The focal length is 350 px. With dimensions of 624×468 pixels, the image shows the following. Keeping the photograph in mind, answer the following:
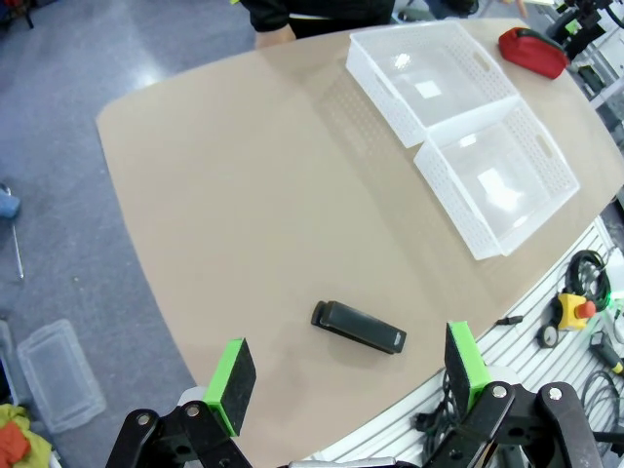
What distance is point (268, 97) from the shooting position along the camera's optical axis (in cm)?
53.7

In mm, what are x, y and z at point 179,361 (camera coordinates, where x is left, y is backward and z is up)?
(508, -1233, -463)

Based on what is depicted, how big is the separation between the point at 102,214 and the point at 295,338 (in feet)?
4.22

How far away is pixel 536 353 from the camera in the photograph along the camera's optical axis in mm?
648

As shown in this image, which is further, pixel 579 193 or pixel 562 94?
pixel 562 94

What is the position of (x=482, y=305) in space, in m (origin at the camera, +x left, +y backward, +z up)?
(-0.263, -0.503, -0.102)

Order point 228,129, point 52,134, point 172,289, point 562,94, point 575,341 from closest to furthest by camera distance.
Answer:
point 172,289 < point 228,129 < point 575,341 < point 562,94 < point 52,134

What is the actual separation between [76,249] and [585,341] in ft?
5.95

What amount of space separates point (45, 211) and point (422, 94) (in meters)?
1.59

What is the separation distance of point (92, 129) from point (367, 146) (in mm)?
1521

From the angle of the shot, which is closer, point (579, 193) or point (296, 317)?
point (296, 317)

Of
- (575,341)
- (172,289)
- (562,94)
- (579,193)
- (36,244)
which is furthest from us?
(36,244)

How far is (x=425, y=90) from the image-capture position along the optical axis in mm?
610

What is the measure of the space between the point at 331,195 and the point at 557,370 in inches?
26.31

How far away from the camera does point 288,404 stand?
0.41 m

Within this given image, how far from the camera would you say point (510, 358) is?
634 mm

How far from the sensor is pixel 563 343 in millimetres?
670

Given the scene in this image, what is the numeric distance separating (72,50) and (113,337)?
1.70m

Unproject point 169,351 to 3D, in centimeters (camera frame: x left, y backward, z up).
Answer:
(55.1, -123.6, -42.7)

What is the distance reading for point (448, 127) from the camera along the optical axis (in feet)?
1.69

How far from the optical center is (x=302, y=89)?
0.55 m

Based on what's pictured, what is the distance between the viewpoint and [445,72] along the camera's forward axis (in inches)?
25.20

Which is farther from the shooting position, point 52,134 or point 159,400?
point 52,134
